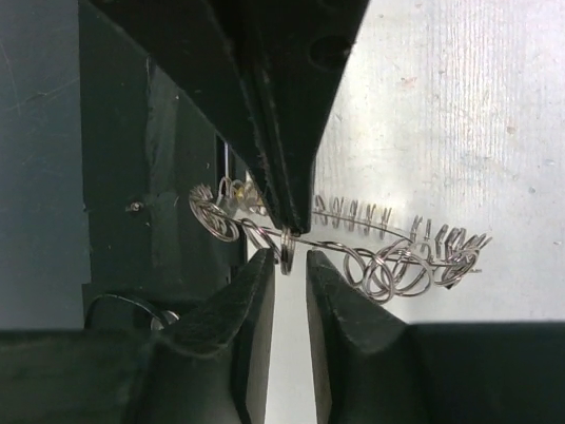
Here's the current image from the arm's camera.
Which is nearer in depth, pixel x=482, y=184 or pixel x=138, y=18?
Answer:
pixel x=138, y=18
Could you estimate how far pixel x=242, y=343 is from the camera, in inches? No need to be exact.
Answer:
3 inches
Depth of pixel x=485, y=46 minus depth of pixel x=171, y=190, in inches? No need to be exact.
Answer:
-3 inches
